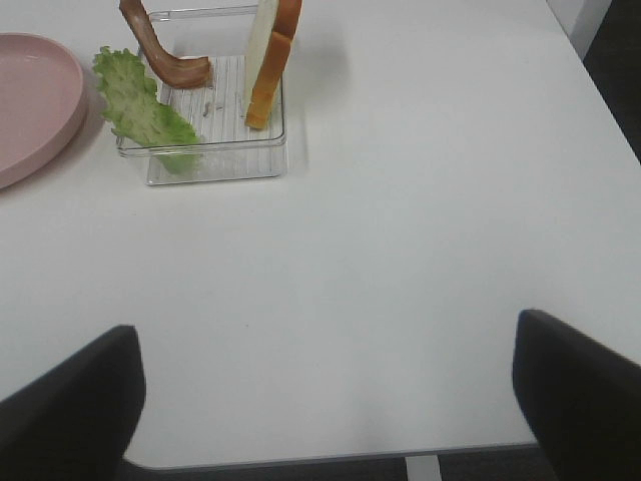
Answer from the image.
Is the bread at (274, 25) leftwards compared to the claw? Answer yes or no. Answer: yes
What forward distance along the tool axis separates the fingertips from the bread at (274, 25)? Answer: 12.0 in
